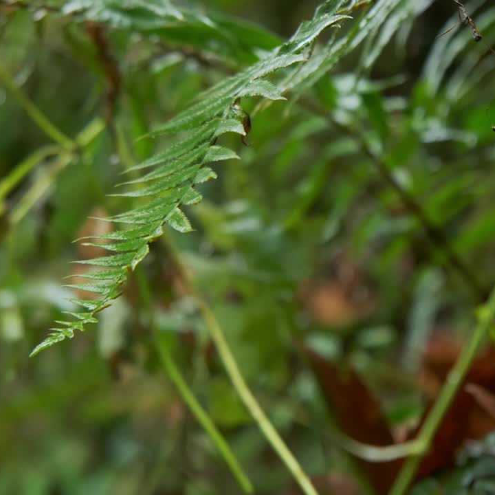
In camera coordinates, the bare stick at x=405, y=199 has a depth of 60 cm.
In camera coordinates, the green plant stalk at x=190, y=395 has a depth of 56 cm.
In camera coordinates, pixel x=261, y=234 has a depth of 69 cm.
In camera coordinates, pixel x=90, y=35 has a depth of 57 cm.
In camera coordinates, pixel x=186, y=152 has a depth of 40 cm.
